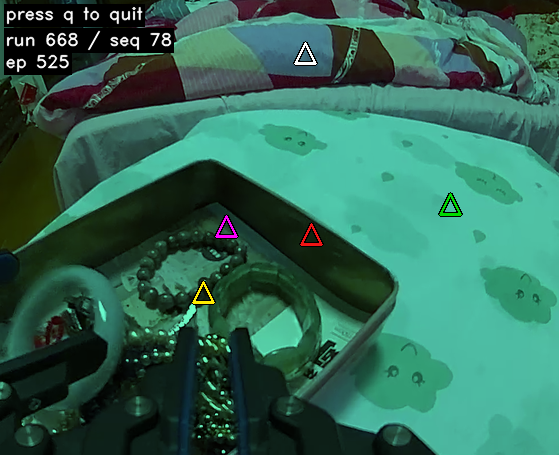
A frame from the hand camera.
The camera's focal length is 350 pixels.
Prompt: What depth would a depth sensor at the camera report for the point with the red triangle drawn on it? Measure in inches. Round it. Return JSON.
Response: {"result_in": 7}

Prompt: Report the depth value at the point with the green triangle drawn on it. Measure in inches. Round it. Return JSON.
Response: {"result_in": 10}

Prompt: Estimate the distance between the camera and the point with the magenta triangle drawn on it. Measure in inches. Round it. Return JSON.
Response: {"result_in": 9}

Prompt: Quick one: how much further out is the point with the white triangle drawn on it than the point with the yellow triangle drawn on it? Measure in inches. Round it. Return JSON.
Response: {"result_in": 24}

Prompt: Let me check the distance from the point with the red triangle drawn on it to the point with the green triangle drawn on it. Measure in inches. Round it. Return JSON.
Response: {"result_in": 6}

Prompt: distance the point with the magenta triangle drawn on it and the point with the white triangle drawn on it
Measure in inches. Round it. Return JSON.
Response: {"result_in": 28}

